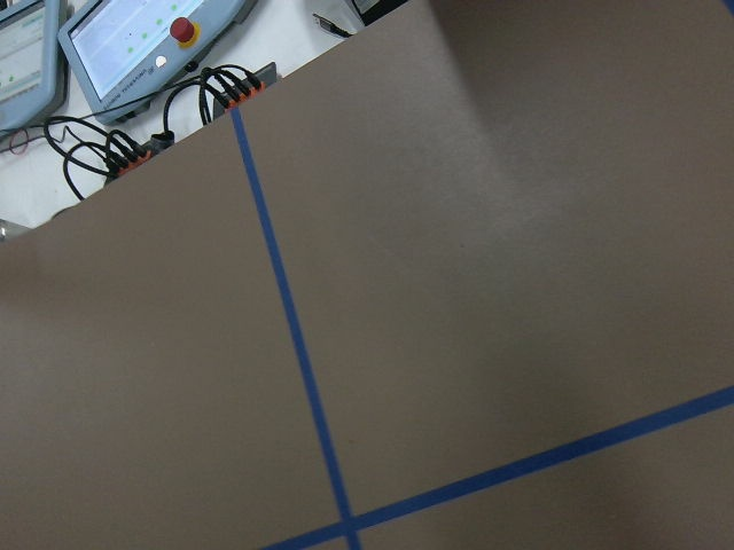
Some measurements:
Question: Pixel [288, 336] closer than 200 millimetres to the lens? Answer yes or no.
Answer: no

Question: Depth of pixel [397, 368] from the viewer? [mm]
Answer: 411 millimetres

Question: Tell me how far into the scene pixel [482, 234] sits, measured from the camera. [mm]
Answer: 410 millimetres

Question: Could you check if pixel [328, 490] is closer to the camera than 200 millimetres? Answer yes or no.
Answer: no

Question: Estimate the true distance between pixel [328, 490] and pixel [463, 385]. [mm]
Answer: 134 millimetres

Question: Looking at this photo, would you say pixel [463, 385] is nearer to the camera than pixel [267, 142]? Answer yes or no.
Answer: yes

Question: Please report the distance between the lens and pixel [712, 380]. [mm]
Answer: 334 millimetres

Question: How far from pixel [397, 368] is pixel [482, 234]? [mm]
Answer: 123 millimetres

